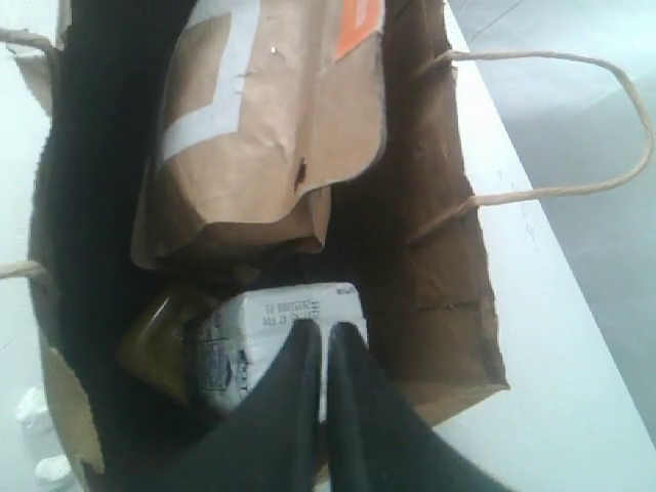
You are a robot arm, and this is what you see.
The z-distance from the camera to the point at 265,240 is 16 cm.
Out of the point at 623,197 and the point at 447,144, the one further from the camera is the point at 623,197.
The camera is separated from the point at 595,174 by 57 cm.
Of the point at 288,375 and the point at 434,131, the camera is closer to the point at 288,375.
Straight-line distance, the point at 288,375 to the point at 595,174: 58 cm.
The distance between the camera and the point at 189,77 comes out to 18 cm.
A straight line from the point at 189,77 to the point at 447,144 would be 11 cm long.
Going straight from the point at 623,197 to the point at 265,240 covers 53 cm.
